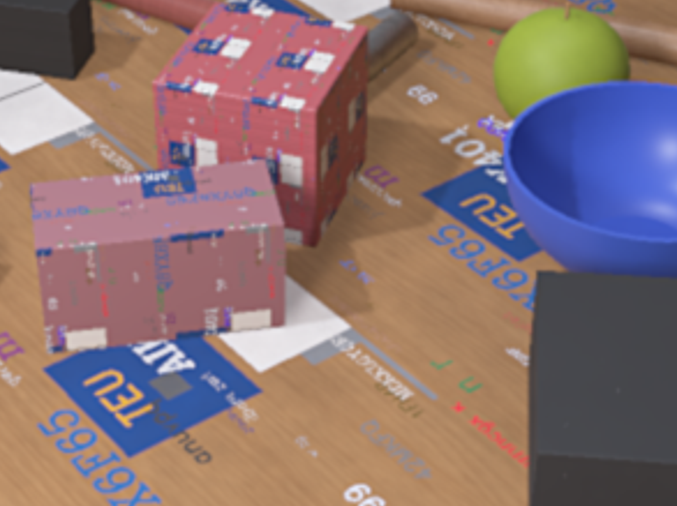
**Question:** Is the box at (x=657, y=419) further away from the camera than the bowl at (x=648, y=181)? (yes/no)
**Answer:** no

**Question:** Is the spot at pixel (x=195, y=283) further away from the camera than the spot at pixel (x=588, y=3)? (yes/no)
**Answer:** no

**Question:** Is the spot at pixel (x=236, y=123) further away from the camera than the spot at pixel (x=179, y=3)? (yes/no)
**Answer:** no

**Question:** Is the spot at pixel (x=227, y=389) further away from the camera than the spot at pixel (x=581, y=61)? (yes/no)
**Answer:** no

